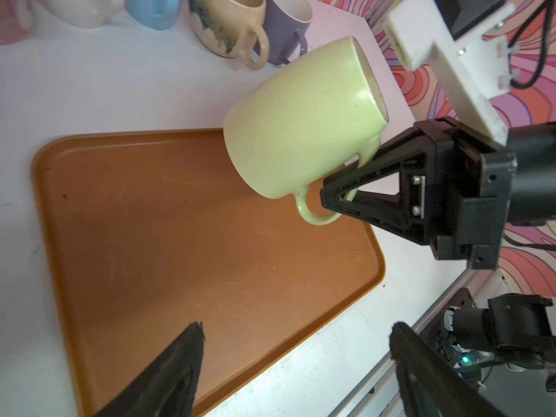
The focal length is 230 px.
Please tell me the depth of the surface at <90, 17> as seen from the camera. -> Somewhere near 27.8 centimetres.
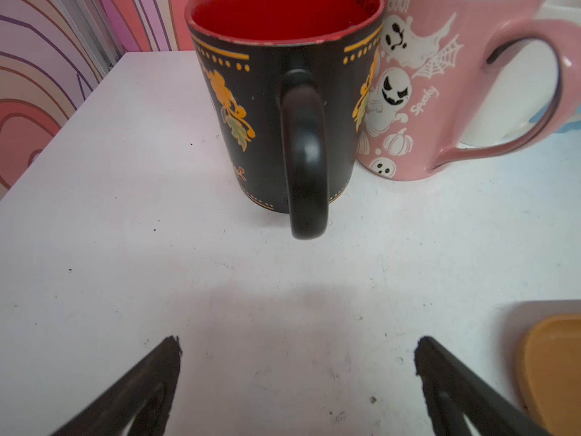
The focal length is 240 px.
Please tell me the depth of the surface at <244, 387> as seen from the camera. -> Somewhere near 13.1 centimetres.
